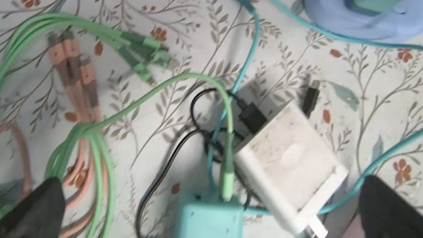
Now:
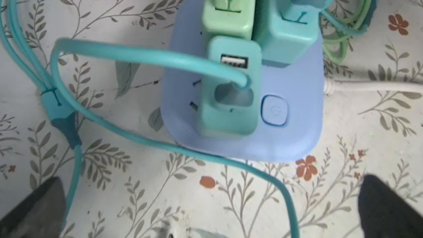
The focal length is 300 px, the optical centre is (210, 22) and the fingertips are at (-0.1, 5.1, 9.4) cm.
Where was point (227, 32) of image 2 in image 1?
out of view
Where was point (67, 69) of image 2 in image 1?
out of view
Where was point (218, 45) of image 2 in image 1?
out of view
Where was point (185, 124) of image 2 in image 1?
[332, 5]
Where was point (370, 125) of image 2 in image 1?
out of view
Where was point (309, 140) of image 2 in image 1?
[420, 26]
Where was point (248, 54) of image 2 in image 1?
out of view
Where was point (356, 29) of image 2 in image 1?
out of view
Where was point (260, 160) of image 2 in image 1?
[378, 39]
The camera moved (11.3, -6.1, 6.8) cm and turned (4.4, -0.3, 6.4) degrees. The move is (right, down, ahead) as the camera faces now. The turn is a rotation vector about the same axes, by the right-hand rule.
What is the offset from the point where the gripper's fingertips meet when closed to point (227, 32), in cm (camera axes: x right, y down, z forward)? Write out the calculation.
Match in image 1: out of view, so can't triangulate
Depth ≈ 14.3 cm
Right of the camera = (x - centre x) * depth / focal length = (227 - 210) * 14.3 / 300 = 0.8 cm
Down from the camera = (y - centre y) * depth / focal length = (32 - 22) * 14.3 / 300 = 0.5 cm
From the fingertips = (right, down, depth) - fingertips = (0.8, 0.5, 14.3) - (-0.1, 5.1, 9.4) = (0.9, -4.6, 4.9) cm
If I closed now, would that point be between the fingertips? no
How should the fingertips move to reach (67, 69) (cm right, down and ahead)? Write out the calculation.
Match in image 1: out of view, so can't triangulate
Depth ≈ 20.8 cm
Right of the camera ≈ -10.0 cm
Down from the camera ≈ 3.1 cm
From the fingertips = (right, down, depth) - fingertips = (-10.0, 3.1, 20.8) - (-0.1, 5.1, 9.4) = (-9.9, -2.0, 11.4) cm
If I closed now, would that point be between the fingertips? no
